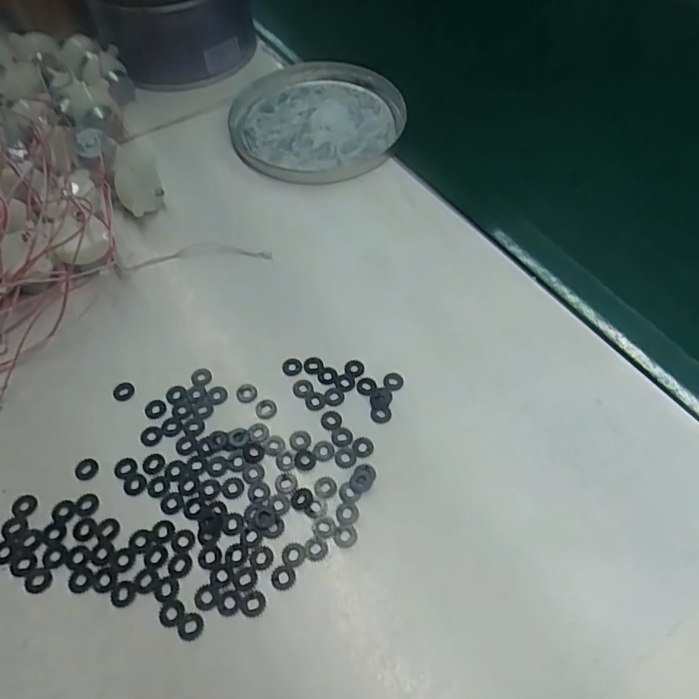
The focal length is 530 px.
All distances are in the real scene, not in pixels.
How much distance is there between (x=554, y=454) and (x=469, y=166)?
32.5cm

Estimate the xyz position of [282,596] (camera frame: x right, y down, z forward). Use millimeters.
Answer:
(-29, 107, 230)

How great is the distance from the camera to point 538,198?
56.7 centimetres

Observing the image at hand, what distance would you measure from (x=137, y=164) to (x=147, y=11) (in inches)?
4.95

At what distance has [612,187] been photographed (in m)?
0.570

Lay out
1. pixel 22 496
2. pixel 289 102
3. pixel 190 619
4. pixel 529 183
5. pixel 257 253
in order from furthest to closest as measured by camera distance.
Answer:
pixel 529 183, pixel 289 102, pixel 257 253, pixel 22 496, pixel 190 619

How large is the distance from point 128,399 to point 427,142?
32.0 cm

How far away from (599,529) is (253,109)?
36.7 cm

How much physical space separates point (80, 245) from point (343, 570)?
23.0cm

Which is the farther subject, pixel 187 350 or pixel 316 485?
pixel 187 350

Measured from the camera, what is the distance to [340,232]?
34.2 centimetres

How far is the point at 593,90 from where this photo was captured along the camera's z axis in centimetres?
51.6

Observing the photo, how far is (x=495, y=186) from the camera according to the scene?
0.533 m

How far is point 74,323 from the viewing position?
0.306m

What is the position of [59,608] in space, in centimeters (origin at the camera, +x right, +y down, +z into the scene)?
(-12.3, 11.0, 22.7)

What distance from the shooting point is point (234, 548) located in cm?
24.0

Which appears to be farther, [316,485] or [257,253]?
[257,253]

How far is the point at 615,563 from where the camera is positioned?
0.778ft

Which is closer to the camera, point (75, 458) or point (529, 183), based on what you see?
point (75, 458)

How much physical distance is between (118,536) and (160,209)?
0.210 metres

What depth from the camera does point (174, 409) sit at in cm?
27.8

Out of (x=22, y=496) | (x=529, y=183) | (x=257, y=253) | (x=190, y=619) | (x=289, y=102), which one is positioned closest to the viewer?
(x=190, y=619)

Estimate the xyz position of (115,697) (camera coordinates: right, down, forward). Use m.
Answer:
(-0.091, 0.136, 0.209)
